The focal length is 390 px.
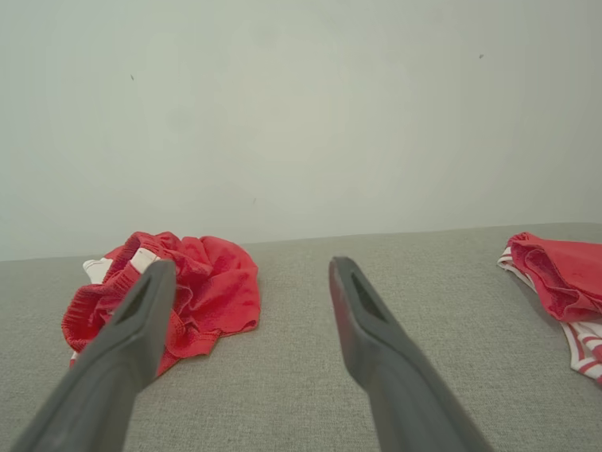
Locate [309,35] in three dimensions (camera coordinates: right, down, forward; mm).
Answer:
(12, -283, 583)

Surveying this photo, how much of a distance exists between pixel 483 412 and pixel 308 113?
1.625ft

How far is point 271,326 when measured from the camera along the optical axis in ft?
1.06

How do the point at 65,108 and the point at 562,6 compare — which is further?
the point at 65,108

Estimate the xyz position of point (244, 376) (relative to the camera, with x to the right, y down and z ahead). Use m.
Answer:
(-0.041, 0.109, 0.277)

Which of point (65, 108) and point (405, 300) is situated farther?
point (65, 108)

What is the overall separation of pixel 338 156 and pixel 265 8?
0.822 ft

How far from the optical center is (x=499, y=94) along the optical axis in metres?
0.60

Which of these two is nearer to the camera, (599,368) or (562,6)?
(599,368)

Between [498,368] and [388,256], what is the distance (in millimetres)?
164

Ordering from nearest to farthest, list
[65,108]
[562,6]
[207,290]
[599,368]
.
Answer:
[599,368] → [207,290] → [562,6] → [65,108]

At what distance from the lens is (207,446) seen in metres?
0.23

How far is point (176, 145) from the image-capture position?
67.2cm

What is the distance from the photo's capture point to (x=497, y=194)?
662 mm

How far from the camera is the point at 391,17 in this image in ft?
1.85

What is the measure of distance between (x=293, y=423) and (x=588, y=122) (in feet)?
2.03

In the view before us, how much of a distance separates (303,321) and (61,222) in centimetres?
65.9

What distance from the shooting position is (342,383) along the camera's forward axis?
0.883 feet

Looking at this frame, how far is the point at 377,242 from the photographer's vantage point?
1.479 feet

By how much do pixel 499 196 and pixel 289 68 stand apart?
39.7 centimetres

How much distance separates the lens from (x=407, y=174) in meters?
0.66

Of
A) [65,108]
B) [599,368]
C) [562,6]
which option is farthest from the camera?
[65,108]

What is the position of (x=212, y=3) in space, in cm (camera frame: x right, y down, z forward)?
(-13.2, -33.4, 57.3)
